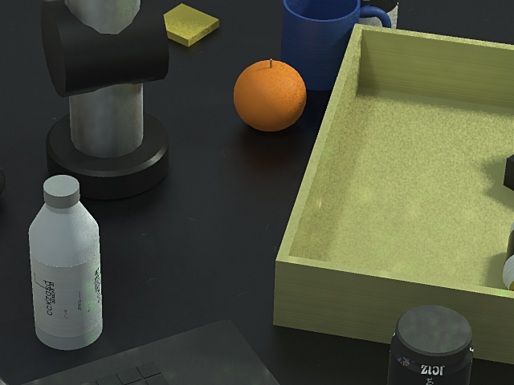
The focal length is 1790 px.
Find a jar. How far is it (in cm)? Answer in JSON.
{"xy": [430, 348], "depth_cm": 142.6}
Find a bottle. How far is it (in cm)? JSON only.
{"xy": [65, 268], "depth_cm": 152.0}
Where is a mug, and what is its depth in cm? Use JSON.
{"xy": [320, 37], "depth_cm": 186.7}
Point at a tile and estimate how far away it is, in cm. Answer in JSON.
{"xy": [188, 24], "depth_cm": 198.9}
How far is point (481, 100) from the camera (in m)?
1.887
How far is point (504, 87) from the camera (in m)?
1.871
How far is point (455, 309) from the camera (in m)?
1.552
